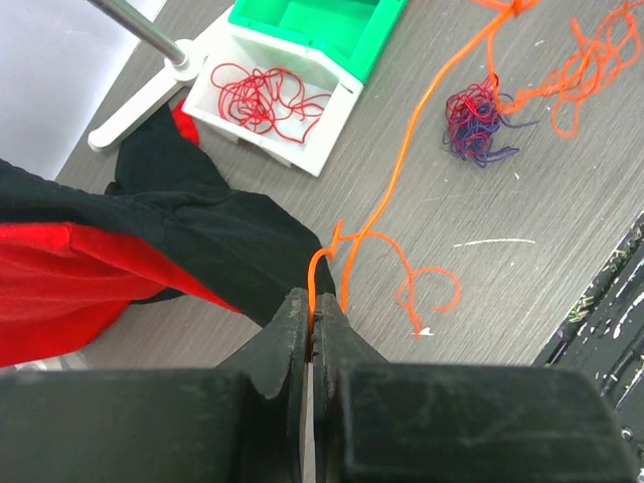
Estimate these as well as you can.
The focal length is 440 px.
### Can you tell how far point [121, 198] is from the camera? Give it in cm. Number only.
22.9

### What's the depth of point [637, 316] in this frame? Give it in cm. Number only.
40.6

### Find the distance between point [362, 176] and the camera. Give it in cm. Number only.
51.9

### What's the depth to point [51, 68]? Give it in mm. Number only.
621

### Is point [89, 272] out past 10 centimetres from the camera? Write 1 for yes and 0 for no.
1

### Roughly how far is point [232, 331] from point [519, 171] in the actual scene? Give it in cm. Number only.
38.1

